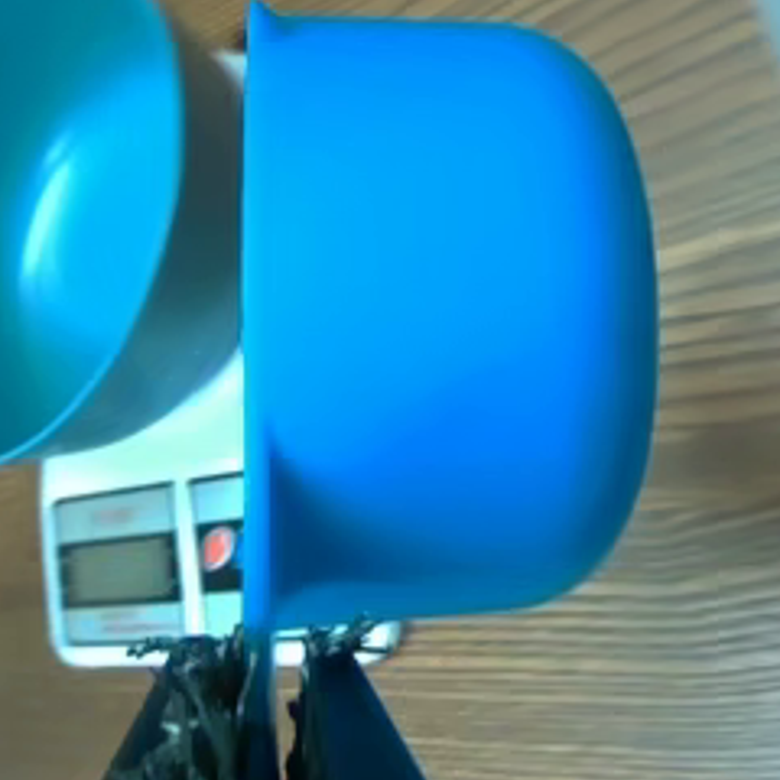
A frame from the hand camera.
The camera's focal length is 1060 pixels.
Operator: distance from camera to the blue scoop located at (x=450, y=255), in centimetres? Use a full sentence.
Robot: Relative to the camera, the blue scoop located at (x=450, y=255) sits at a depth of 9 centimetres.
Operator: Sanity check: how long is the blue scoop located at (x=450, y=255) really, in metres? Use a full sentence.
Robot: Physically, the blue scoop located at (x=450, y=255) is about 0.06 metres in length.
